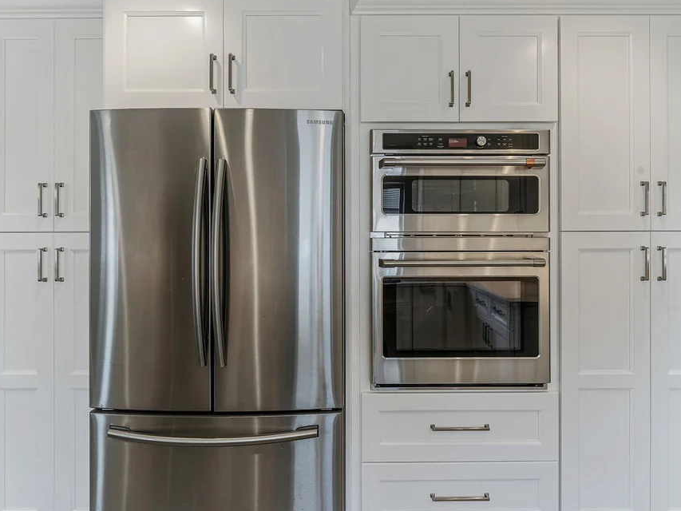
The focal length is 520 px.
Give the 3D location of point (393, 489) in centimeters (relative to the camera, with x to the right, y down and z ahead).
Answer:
(22, 96, 219)

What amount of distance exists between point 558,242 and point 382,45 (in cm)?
109

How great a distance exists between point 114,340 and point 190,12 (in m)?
1.24

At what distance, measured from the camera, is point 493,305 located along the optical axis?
6.93 feet

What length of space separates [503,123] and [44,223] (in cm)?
195

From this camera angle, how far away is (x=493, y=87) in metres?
2.09

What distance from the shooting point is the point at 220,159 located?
5.89ft

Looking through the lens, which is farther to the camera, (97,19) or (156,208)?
(97,19)

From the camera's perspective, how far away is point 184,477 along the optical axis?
1866 mm

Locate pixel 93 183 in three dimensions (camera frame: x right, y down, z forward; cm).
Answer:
(-86, -25, 186)

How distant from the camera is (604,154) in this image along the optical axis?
6.84 ft

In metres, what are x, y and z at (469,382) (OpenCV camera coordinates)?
(0.53, 0.52, 2.14)

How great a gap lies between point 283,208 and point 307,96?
477 millimetres

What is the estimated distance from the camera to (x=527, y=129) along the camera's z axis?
2093mm

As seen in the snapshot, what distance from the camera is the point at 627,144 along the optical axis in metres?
2.08

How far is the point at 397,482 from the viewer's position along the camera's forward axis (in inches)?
86.2

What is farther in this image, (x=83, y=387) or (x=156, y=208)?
(x=83, y=387)

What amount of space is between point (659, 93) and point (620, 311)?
0.91 meters

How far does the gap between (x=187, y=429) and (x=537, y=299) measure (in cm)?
142

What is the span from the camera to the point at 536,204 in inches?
82.4
